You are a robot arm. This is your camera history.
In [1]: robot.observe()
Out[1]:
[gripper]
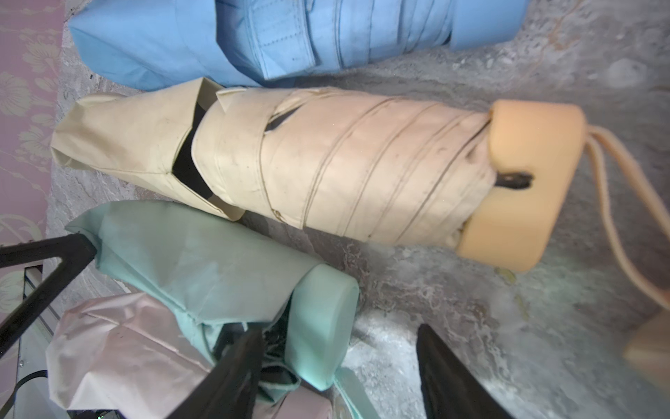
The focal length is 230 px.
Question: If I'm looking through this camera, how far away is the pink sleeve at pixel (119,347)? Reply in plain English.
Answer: It's 158 mm away.

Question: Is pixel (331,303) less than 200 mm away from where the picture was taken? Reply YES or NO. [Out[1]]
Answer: YES

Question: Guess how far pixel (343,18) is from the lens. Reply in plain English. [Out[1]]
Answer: That's 96 mm.

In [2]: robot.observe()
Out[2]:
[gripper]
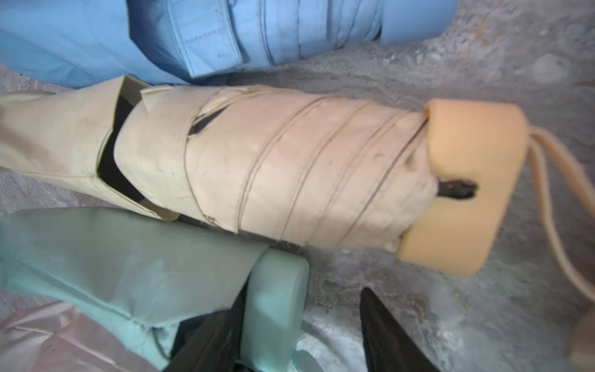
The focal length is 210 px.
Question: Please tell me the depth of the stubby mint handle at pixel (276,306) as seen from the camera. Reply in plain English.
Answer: Approximately 84 mm.

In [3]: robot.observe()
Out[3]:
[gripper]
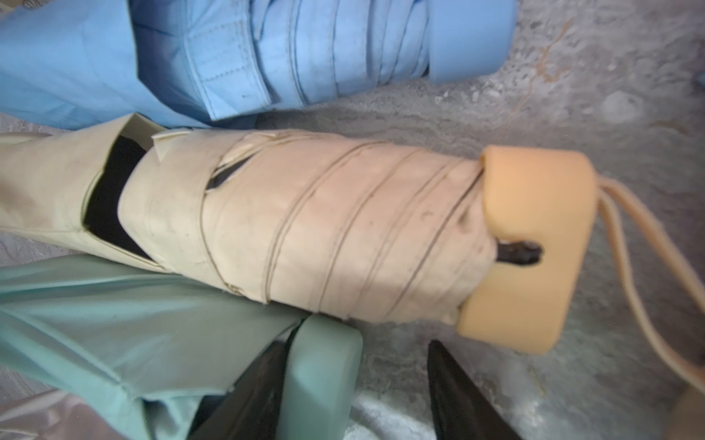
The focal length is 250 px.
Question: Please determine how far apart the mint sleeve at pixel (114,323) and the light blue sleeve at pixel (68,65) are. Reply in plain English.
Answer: The distance is about 97 mm.

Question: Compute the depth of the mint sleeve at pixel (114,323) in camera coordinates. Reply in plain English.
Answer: It's about 100 mm away.

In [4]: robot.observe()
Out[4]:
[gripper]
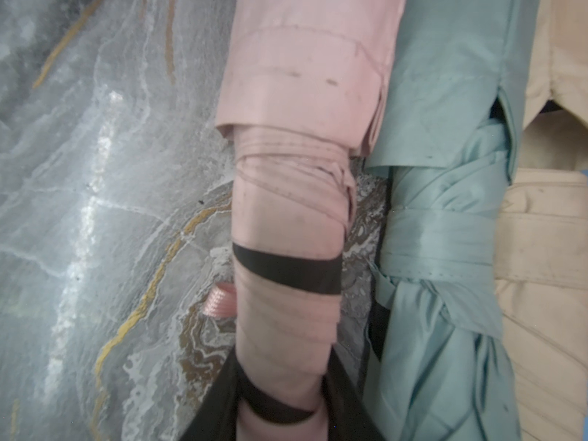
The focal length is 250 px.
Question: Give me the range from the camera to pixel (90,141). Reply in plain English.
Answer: Pixel (90,141) sits about 89 mm away.

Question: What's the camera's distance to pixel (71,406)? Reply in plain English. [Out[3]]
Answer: Estimated at 149 mm.

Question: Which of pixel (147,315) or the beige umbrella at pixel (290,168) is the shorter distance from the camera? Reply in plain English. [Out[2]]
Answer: The beige umbrella at pixel (290,168), by the look of it.

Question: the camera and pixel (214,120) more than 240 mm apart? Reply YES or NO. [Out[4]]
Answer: NO

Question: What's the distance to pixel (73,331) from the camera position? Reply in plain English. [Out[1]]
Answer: It's roughly 166 mm from the lens.

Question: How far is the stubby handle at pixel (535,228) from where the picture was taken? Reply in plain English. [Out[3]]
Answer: The depth is 55 mm.

